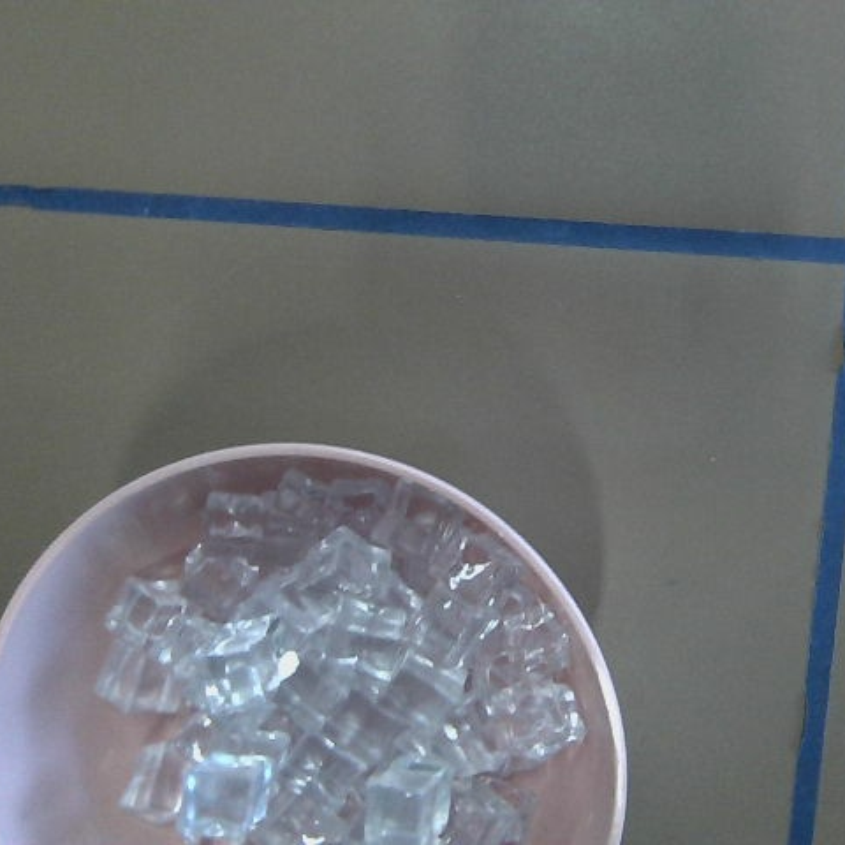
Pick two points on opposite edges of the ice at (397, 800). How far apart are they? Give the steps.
Actual size ≈ 2.8 cm
Edges: (366, 799), (448, 803)
Size in pixels = √((448 - 366)² + (803 - 799)²) = 82 px
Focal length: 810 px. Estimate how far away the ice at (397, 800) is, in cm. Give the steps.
Distance from the camera = focal length · actual size / size in pixels = 810 · 2.8 / 82 = 27.7 cm
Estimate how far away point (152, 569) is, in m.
0.299
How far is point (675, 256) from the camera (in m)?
0.327
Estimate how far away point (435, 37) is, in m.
0.325
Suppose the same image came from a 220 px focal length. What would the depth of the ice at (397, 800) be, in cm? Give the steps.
Distance from the camera = focal length · actual size / size in pixels = 220 · 2.8 / 82 = 7.5 cm
